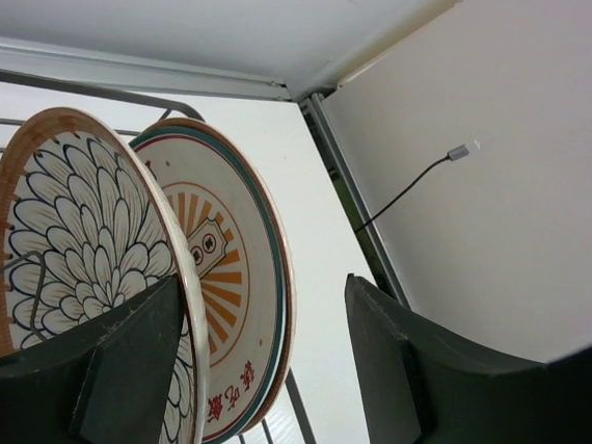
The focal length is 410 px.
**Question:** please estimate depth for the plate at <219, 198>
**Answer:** ~241 millimeters.

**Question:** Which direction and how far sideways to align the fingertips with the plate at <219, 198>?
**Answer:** 30 millimeters left.

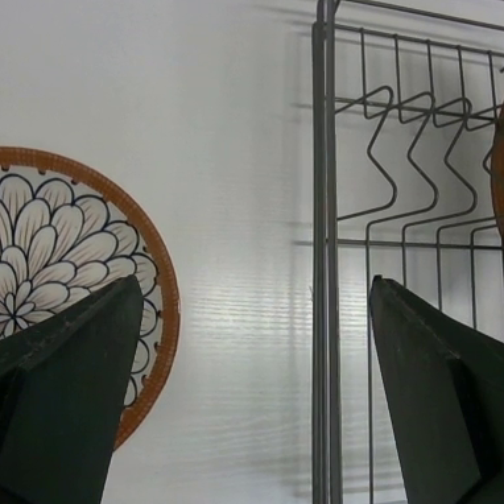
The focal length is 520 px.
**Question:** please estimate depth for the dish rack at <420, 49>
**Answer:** ~449 millimeters.

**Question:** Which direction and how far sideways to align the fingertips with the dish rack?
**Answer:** 135 millimeters right.

